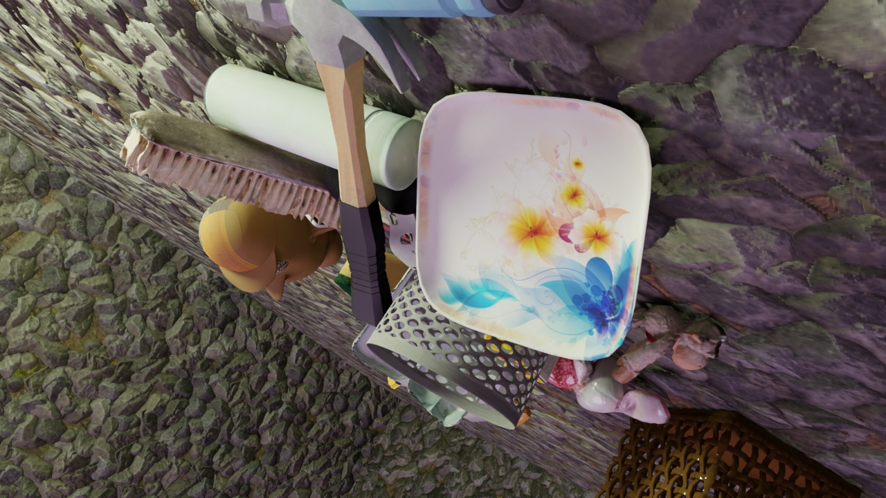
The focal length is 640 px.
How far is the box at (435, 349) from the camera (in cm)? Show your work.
Edge pixels: (388, 308), (524, 408)
Physical size parallel to the image plane ≈ 22.3 cm
Size in the image = √((524 - 388)² + (408 - 308)²) = 169 px
Distance = focal length × physical size / size in the image = 640 × 22.3 / 169 = 84.4 cm
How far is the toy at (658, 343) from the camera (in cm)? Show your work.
Edge pixels: (619, 357), (717, 356)
Physical size parallel to the image plane ≈ 9.8 cm
Size in the image = √((717 - 619)² + (357 - 356)²) = 98 px
Distance = focal length × physical size / size in the image = 640 × 9.8 / 98 = 64.0 cm
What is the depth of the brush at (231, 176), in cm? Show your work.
Edge pixels: (125, 140), (338, 203)
Physical size parallel to the image plane ≈ 23.8 cm
Size in the image = √((338 - 125)² + (203 - 140)²) = 222 px
Distance = focal length × physical size / size in the image = 640 × 23.8 / 222 = 68.6 cm
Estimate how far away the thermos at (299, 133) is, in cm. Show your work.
Edge pixels: (204, 88), (417, 160)
Physical size parallel to the image plane ≈ 21.4 cm
Size in the image = √((417 - 204)² + (160 - 88)²) = 225 px
Distance = focal length × physical size / size in the image = 640 × 21.4 / 225 = 60.9 cm
